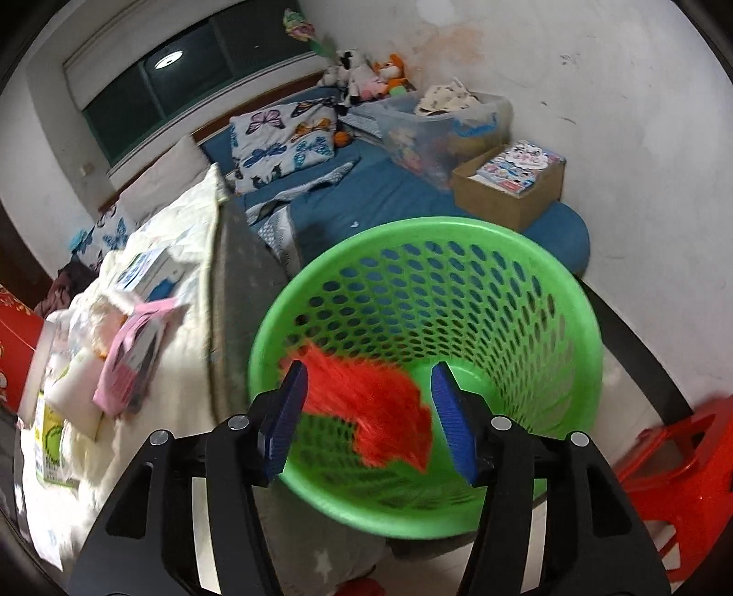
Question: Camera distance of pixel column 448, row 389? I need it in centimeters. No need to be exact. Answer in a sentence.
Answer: Pixel column 448, row 389 sits about 10 centimeters away.

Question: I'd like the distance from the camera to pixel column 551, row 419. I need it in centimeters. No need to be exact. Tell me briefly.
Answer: About 16 centimeters from the camera.

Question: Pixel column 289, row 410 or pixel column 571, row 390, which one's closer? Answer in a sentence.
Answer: The nearer one is pixel column 289, row 410.

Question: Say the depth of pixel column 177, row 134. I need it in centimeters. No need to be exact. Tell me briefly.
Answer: Maybe 156 centimeters.

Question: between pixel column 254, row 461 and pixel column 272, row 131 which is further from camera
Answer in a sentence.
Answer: It would be pixel column 272, row 131.

